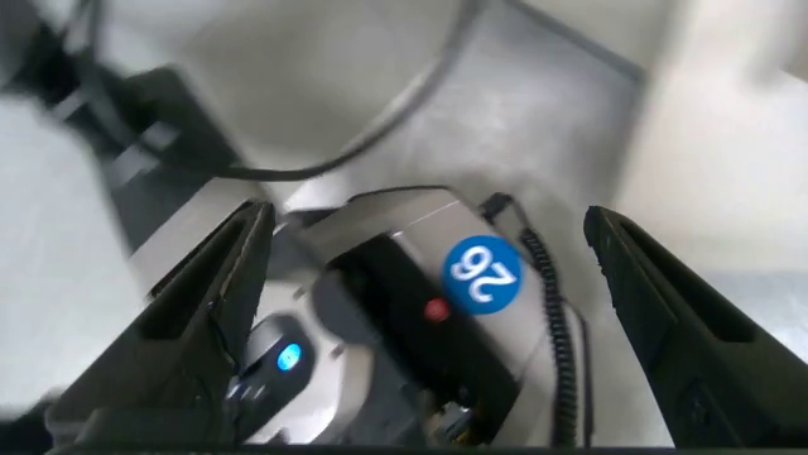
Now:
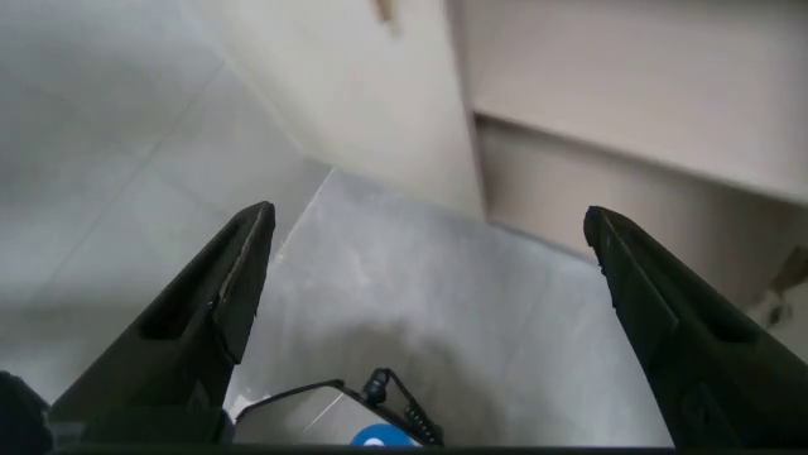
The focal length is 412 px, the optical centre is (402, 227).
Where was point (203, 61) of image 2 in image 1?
out of view
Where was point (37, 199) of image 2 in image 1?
out of view
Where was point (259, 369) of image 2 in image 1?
[370, 183]
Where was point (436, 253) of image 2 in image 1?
[587, 114]
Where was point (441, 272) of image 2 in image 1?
[587, 134]
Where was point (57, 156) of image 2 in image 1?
out of view
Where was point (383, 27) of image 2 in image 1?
out of view
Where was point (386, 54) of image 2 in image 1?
out of view
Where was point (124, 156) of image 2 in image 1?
out of view
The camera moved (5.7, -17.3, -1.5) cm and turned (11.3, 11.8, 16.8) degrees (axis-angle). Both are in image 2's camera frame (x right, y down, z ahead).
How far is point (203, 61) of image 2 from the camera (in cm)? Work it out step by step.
Same point in image 1: out of view, so can't triangulate
Depth by eye: about 60.2 cm
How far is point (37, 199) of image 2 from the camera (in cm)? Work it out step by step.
Same point in image 1: out of view, so can't triangulate
Depth by eye: about 51.3 cm
